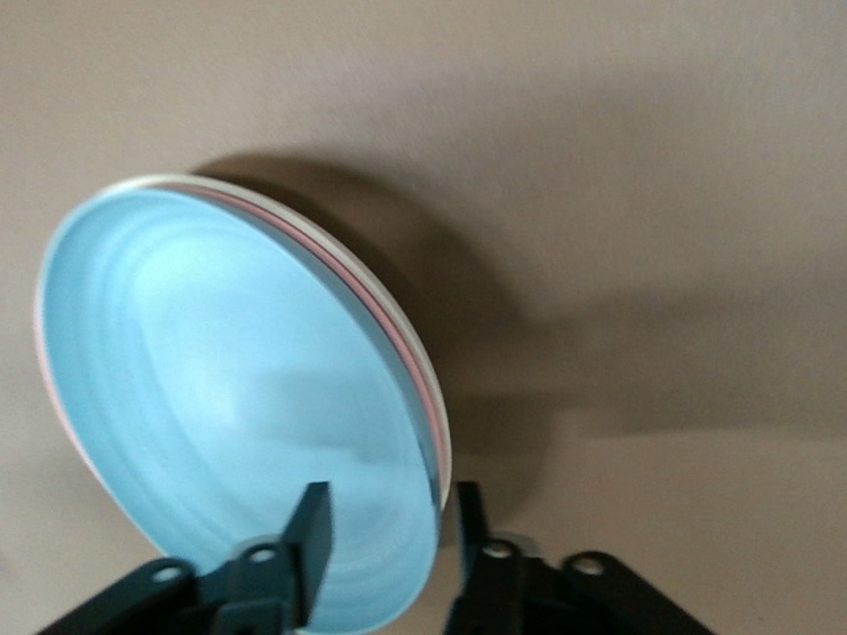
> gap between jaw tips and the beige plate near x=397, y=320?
0.060 m.
